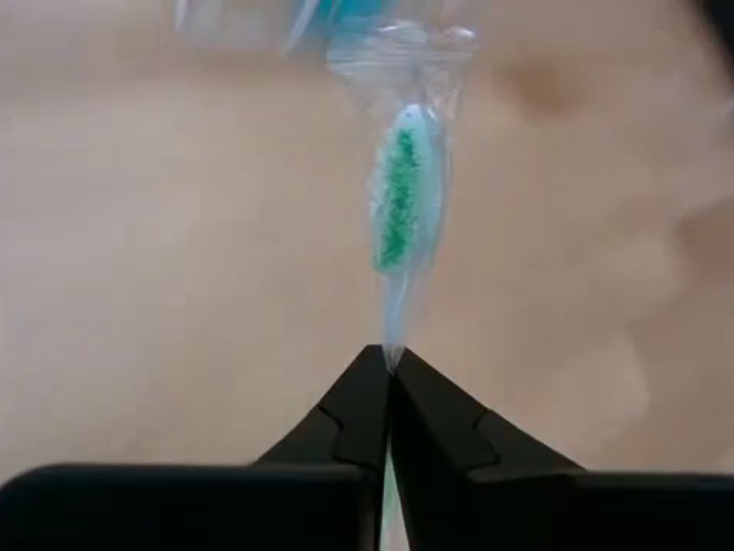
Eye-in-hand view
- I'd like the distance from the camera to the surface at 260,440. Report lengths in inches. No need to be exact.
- Approx. 8 in
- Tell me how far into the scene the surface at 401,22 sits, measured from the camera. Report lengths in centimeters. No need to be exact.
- Approx. 30 cm
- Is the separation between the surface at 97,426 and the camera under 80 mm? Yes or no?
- No
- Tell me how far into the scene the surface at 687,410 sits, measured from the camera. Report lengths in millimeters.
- Approx. 311 mm
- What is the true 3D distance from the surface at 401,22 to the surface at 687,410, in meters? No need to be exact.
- Approx. 0.29 m
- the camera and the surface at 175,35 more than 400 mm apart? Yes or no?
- No
